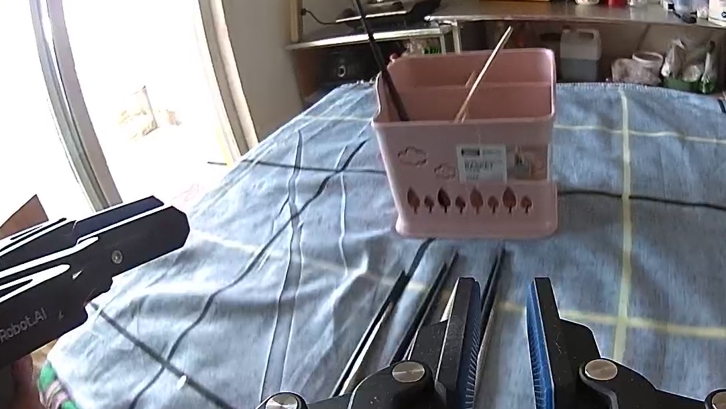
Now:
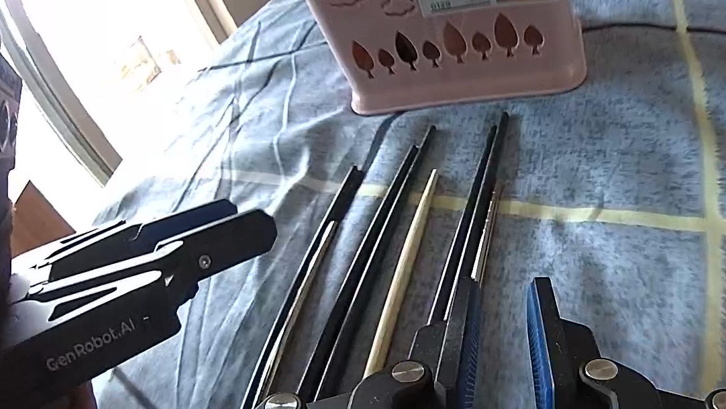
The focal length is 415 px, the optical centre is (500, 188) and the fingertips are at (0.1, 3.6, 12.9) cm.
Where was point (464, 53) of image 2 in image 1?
[481, 207]
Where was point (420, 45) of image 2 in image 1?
[454, 198]
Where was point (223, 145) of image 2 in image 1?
[288, 235]
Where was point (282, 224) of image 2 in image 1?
[351, 301]
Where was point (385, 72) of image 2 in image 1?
[426, 211]
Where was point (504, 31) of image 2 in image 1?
[509, 198]
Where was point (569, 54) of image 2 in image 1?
[547, 214]
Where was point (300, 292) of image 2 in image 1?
[368, 344]
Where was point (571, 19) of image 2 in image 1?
[550, 193]
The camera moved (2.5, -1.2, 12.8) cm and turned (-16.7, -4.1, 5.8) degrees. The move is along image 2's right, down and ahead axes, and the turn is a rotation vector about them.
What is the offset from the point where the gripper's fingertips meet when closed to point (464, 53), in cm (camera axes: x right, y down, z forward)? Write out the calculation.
Same point in image 1: (481, 207)
Lens distortion: small
Corrected for the turn = (481, 207) rotated by (16.7, 4.1, -5.8) degrees = (507, 84)
Parallax in x = 507 − 464 = 43 px
Pixels from centre = 507 − 500 = 7 px
Depth = (focal length × move right − pixels from centre × move ahead) / parallax = (415 × 2.5 − 7 × 12.8) / 43 = (1037.5 − 89.6) / 43 = 947.9 / 43 = 22.0 cm
Right of the camera ≈ -2.0 cm
Down from the camera ≈ -7.5 cm
From the fingertips = (right, down, depth) − fingertips = (-2.0, -7.5, 22.0) − (0.1, 3.6, 12.9) = (-2.1, -11.1, 9.1) cm
If I closed now, would that point be between the fingertips? no
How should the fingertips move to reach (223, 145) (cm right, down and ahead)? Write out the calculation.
Same point in image 1: (288, 235)
Lens distortion: too large to triangulate
Depth ≈ 26.5 cm
Right of the camera ≈ -21.2 cm
Down from the camera ≈ -3.3 cm
From the fingertips = (right, down, depth) − fingertips = (-21.2, -3.3, 26.5) − (0.1, 3.6, 12.9) = (-21.3, -6.9, 13.6) cm
If I closed now, would that point be between the fingertips? no
